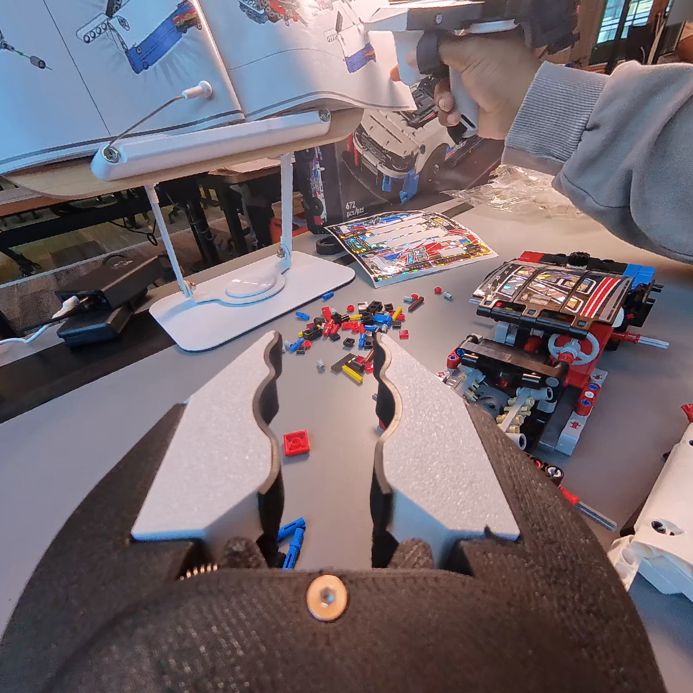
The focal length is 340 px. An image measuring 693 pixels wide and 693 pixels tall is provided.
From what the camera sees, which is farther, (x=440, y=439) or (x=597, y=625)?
(x=440, y=439)

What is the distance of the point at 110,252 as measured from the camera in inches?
125.24

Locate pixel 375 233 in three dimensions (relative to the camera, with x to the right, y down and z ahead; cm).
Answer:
(3.9, -15.6, 48.5)

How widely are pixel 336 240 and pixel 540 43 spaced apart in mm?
293

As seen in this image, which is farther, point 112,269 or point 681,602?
point 112,269

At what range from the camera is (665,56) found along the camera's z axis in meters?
2.23

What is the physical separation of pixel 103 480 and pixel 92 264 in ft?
12.37

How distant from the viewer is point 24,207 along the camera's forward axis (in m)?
1.18

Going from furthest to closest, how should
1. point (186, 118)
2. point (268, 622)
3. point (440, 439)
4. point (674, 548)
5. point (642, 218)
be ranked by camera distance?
point (642, 218)
point (186, 118)
point (674, 548)
point (440, 439)
point (268, 622)

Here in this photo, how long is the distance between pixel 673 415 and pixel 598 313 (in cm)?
9.0

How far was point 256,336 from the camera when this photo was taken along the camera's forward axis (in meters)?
0.34

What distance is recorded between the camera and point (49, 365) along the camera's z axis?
331 mm

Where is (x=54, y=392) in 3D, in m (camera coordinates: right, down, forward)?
(-0.267, 0.042, 0.292)

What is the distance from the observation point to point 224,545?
0.201ft

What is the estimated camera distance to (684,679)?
117 millimetres

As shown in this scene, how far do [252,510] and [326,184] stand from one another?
547mm

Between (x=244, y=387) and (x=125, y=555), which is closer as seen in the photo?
(x=125, y=555)

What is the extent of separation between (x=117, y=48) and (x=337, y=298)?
0.26 metres

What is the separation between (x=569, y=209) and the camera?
0.46 m

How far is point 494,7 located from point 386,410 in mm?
380

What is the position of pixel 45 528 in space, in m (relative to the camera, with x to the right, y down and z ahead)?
(-0.178, 0.108, 0.183)

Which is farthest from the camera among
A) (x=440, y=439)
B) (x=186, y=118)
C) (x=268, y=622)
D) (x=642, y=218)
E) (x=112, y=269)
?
(x=112, y=269)

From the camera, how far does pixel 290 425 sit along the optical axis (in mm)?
232
